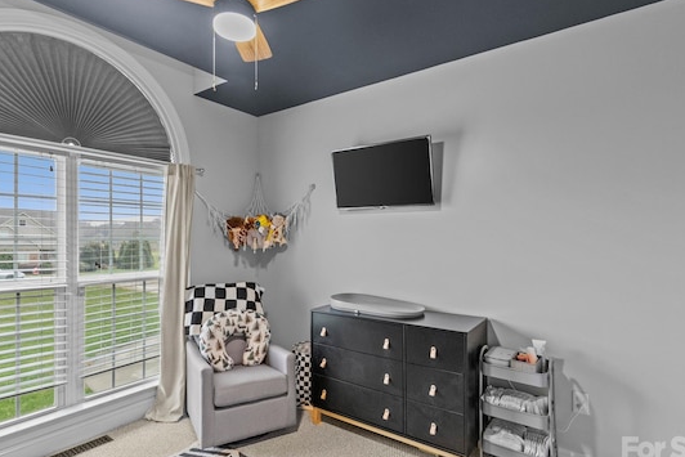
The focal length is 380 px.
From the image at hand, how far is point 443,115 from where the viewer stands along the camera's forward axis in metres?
2.73

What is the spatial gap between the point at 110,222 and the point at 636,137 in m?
3.42

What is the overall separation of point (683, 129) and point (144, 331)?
12.2 ft

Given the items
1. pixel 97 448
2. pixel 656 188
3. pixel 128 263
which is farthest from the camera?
pixel 128 263

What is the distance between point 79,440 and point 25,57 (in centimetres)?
247

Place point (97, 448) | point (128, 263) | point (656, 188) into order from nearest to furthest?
point (656, 188) < point (97, 448) < point (128, 263)

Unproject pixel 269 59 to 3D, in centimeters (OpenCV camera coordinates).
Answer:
(-52, -120, 270)

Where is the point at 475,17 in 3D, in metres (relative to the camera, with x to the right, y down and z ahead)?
(0.77, -1.21, 2.19)

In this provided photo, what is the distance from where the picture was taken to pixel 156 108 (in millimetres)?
2968

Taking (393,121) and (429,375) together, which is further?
(393,121)

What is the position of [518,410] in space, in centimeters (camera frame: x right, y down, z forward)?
(101, 104, 213)

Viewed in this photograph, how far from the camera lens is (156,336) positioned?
302cm

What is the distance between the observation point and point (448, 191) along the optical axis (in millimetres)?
2691

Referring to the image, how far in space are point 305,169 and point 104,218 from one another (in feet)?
5.37

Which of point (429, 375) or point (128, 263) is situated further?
point (128, 263)

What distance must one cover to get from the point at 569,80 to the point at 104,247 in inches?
130

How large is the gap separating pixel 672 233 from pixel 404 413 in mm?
1814

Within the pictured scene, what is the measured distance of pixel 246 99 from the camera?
11.2 ft

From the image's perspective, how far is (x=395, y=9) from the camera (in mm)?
2138

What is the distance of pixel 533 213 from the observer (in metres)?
2.37

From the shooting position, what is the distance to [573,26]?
2.25 m

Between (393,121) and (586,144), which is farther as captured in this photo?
(393,121)

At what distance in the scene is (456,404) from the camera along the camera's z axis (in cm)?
219
